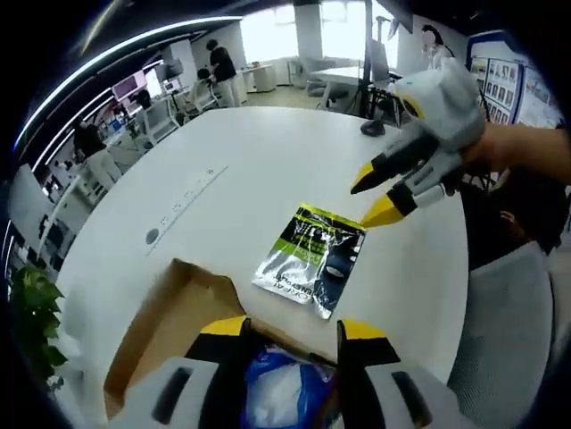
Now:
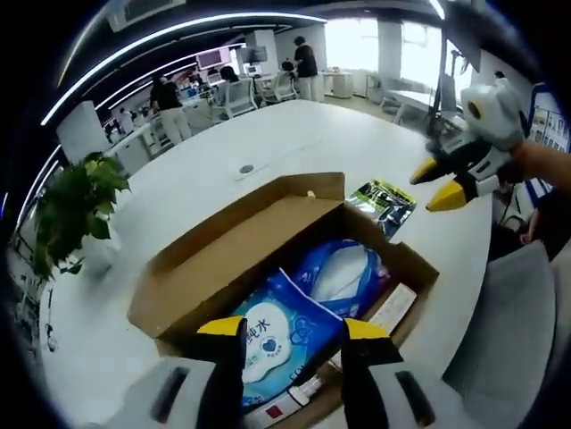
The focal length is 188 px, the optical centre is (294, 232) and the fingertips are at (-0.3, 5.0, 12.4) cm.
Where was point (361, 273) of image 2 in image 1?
[298, 392]
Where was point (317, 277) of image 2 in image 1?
[248, 407]
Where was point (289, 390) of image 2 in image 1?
out of view
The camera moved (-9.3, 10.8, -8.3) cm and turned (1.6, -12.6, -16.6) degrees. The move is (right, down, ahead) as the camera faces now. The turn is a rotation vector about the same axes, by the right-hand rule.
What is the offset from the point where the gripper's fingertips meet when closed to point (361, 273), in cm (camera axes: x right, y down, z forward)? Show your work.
In image 1: (298, 392)
Lens distortion: too large to triangulate
Depth ≈ 21.2 cm
Right of the camera ≈ 8.0 cm
Down from the camera ≈ 4.9 cm
Offset = (right, down, depth) - fingertips = (8.0, 4.9, 21.2) - (-0.3, 5.0, 12.4) = (8.3, -0.1, 8.8) cm
If I closed now, would that point be between the fingertips? no
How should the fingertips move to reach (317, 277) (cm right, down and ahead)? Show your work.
In image 1: (248, 407)
Lens distortion: too large to triangulate
Depth ≈ 21.1 cm
Right of the camera = (x - centre x) × depth / focal length = (317 - 294) × 21.1 / 188 = 2.6 cm
Down from the camera = (y - centre y) × depth / focal length = (277 - 232) × 21.1 / 188 = 5.1 cm
Offset = (right, down, depth) - fingertips = (2.6, 5.1, 21.1) - (-0.3, 5.0, 12.4) = (2.9, 0.1, 8.7) cm
If I closed now, would that point be between the fingertips? no
